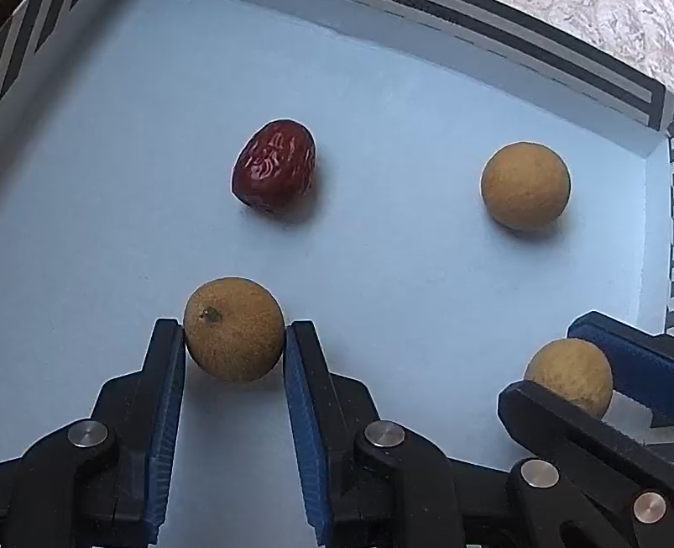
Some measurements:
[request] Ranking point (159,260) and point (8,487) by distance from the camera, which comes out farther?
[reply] Point (159,260).
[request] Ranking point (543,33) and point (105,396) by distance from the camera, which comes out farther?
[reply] Point (543,33).
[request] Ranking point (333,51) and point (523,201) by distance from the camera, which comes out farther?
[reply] Point (333,51).
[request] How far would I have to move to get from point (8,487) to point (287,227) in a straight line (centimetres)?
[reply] 10.4 cm.
